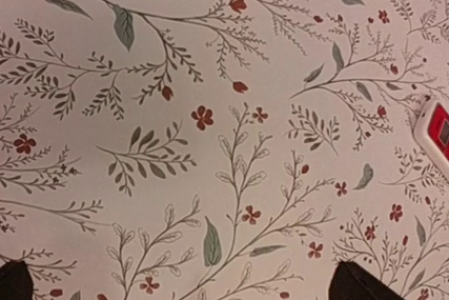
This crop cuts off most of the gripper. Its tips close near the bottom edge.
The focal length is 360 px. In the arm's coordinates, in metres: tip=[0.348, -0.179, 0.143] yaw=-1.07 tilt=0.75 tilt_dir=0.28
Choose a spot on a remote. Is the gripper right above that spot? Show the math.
Remote: pixel (441, 138)
Spot straight below the gripper: (137, 244)
Error right in the picture ≈ 0.284 m
Error up in the picture ≈ 0.078 m
Picture right, in the arm's axes = (cos(yaw), sin(yaw)) = (cos(-1.07), sin(-1.07)) = (0.480, -0.877)
Picture up, in the arm's axes = (-sin(yaw), cos(yaw)) = (0.877, 0.480)
Move = error right * picture right + error up * picture up = 0.284 * (0.480, -0.877) + 0.078 * (0.877, 0.480) = (0.205, -0.212) m
Goal = tip + move = (0.348, -0.179) + (0.205, -0.212) = (0.553, -0.391) m
Length of the move = sqrt(0.205^2 + (-0.212)^2) = 0.295 m
Lined up (within 0.02 m)? 0.295 >= 0.02, so no
